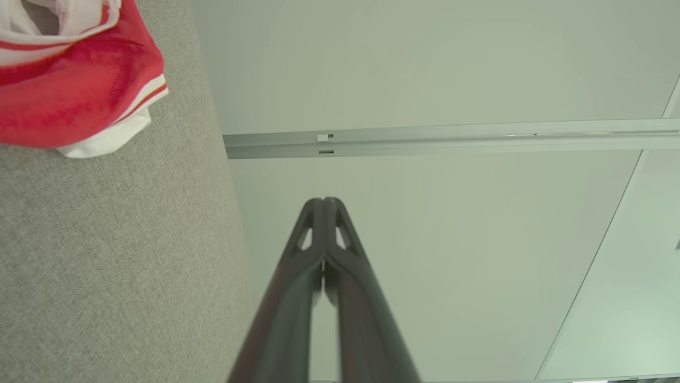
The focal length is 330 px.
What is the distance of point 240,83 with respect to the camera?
646 mm

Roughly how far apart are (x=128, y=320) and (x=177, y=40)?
0.743 feet

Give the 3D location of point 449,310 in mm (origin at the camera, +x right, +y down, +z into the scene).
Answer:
(319, 353, 986)

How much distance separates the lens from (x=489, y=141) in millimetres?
707

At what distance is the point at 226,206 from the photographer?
38.5 cm

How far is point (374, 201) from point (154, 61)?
2.217ft

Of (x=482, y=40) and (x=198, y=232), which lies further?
(x=482, y=40)

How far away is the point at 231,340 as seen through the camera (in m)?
0.38

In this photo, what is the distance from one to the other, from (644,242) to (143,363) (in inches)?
44.31

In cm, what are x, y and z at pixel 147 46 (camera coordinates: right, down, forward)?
(-9.0, -6.8, 14.6)

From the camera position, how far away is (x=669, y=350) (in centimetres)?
109.3

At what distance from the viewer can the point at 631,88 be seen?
2.173 feet

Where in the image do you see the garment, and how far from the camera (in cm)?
(20,74), 10.6 cm

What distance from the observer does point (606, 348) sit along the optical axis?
3.552 ft

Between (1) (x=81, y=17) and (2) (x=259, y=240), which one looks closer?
(1) (x=81, y=17)

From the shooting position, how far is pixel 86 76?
12.2 cm

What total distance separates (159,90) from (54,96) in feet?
0.19
